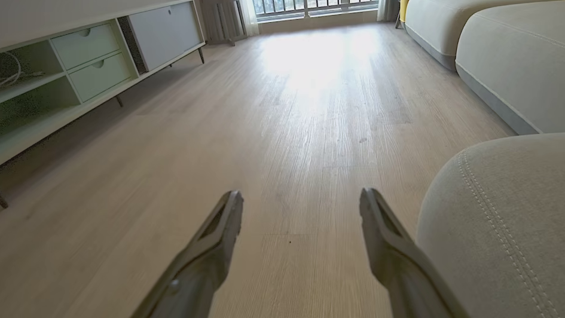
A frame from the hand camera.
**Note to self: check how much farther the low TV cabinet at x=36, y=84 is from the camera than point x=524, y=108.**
Approx. 0.36 meters.

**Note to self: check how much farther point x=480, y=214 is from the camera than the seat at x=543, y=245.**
Approx. 0.06 meters.

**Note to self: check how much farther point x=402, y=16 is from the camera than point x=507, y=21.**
Approx. 1.55 meters.

